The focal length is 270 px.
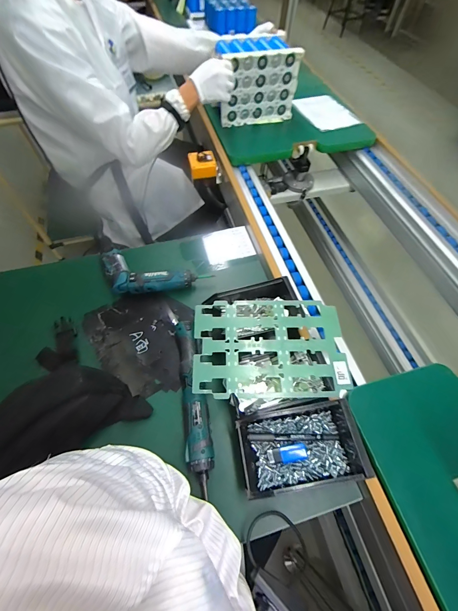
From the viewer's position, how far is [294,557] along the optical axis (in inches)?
35.99

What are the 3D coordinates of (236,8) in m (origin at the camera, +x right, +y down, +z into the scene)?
(0.027, -1.140, 1.050)

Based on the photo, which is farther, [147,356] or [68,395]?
[147,356]

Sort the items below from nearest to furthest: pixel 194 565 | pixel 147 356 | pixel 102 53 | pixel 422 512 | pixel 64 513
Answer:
pixel 64 513
pixel 194 565
pixel 422 512
pixel 147 356
pixel 102 53

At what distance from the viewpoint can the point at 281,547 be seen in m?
0.951

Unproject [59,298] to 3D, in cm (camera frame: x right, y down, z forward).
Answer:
(-43.8, -1.8, 70.8)

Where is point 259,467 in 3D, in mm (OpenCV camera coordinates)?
(45, 239, 403)

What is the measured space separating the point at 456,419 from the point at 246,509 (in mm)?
371

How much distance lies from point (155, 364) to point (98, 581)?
1.180 ft

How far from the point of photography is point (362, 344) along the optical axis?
1.041m

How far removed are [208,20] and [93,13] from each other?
0.645 m

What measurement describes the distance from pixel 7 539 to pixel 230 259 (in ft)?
1.886

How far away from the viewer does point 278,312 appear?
1.593 ft

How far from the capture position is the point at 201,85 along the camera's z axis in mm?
707

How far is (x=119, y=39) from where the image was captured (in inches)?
30.83

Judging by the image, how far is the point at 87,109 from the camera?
61.4cm

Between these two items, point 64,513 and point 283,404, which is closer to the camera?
point 64,513

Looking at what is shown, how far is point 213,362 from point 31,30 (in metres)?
0.732

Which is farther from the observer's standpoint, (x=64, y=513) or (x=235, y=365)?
(x=235, y=365)

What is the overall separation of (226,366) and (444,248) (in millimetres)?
658

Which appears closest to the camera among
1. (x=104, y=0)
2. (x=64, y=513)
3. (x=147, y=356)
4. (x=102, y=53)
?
(x=64, y=513)

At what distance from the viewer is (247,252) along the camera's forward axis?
2.200 feet

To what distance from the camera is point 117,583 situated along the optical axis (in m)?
0.174
